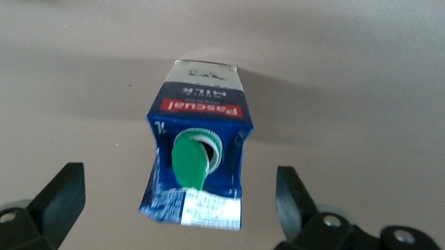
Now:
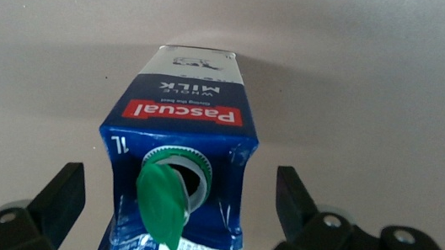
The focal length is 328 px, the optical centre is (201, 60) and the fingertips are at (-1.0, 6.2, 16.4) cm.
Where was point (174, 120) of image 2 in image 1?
[196, 113]
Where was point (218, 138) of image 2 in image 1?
[227, 124]
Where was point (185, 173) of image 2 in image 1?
[205, 145]
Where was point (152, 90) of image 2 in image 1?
[178, 93]
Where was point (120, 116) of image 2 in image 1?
[159, 109]
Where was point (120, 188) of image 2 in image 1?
[161, 156]
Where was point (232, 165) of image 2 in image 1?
[235, 143]
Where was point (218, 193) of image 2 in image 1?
[226, 161]
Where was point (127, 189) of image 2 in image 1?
[165, 158]
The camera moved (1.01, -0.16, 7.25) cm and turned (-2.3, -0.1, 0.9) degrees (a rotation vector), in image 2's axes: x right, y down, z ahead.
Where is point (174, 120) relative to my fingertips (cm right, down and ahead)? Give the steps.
Match in image 1: (196, 113)
Lens distortion: small
Without the rotation = (196, 113) rotated by (2.3, 0.1, -0.9) degrees = (197, 100)
Shift in x = 197 − 174 = 23 px
Pixels from centre = 197 − 201 = -4 px
Depth = (focal length × move right − pixels from centre × move ahead) ÷ shift = (328 × 1.01 − (-4) × 7.25) ÷ 23 = (331.28 − (-29)) ÷ 23 = 360.28 ÷ 23 = 15.7 cm
Right of the camera = (x − centre x) × depth ÷ focal length = (174 − 201) × 15.7 ÷ 328 = -1.3 cm
Down from the camera = (y − centre y) × depth ÷ focal length = (120 − 60) × 15.7 ÷ 328 = 2.9 cm
From the fingertips = (right, down, depth) − fingertips = (-1.3, 2.9, 15.7) − (-1.0, 6.2, 16.4) = (-0.3, -3.3, -0.7) cm
Between the fingers? no
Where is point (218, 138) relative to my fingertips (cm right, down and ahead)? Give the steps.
Match in image 1: (227, 124)
Lens distortion: small
Without the rotation = (227, 124) rotated by (2.3, 0.1, -0.9) degrees = (228, 110)
Shift in y = 110 − 138 = -28 px
Pixels from centre = 110 − 60 = 50 px
Depth = (focal length × move down − pixels from centre × move ahead) ÷ shift = (328 × (-0.16) − 50 × 7.25) ÷ (-28) = (-52.48 − 362.5) ÷ (-28) = -414.98 ÷ (-28) = 14.8 cm
Right of the camera = (x − centre x) × depth ÷ focal length = (218 − 201) × 14.8 ÷ 328 = 0.8 cm
Down from the camera = (y − centre y) × depth ÷ focal length = (138 − 60) × 14.8 ÷ 328 = 3.5 cm
From the fingertips = (right, down, depth) − fingertips = (0.8, 3.5, 14.8) − (-1.0, 6.2, 16.4) = (1.8, -2.7, -1.6) cm
Between the fingers? no
